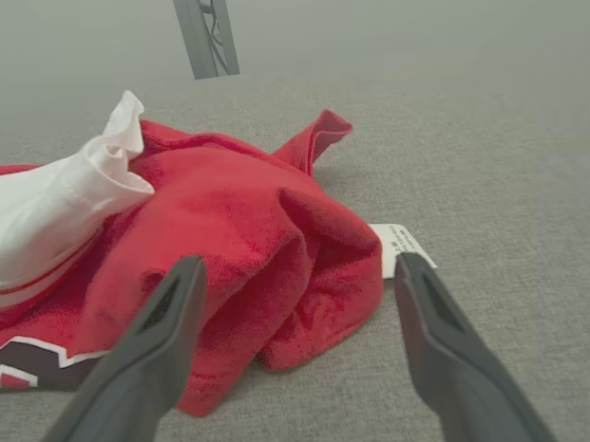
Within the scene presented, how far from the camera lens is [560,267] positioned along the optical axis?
0.609 feet

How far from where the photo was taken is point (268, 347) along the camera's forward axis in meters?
0.161

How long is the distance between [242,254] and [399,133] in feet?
0.574

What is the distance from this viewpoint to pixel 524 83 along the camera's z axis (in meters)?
0.315

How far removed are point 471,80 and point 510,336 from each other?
221 mm

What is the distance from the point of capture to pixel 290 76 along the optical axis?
37.6cm

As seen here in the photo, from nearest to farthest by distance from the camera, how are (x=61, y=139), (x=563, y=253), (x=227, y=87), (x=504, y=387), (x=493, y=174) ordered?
(x=504, y=387)
(x=563, y=253)
(x=493, y=174)
(x=61, y=139)
(x=227, y=87)

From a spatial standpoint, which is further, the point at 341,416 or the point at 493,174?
the point at 493,174

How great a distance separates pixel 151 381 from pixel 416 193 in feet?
0.594

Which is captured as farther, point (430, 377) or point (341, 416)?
point (341, 416)

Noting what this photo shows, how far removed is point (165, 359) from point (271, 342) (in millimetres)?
87

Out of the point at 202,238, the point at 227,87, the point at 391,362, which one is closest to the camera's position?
the point at 202,238

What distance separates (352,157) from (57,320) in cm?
16.4

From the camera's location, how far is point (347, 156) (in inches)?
10.35

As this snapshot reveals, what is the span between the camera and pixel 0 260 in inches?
6.37

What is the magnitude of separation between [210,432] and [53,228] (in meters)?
0.085

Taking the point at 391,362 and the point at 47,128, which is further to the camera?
the point at 47,128

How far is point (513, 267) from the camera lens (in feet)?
0.615

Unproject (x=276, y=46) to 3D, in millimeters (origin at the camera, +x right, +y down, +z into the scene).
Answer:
(-27, -259, 699)

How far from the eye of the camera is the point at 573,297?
0.571 ft

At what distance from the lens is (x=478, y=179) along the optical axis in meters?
0.233

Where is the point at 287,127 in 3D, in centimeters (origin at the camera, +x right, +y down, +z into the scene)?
(-0.5, -5.9, 29.8)

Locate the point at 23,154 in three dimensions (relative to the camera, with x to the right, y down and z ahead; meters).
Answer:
(-0.183, -0.045, 0.316)
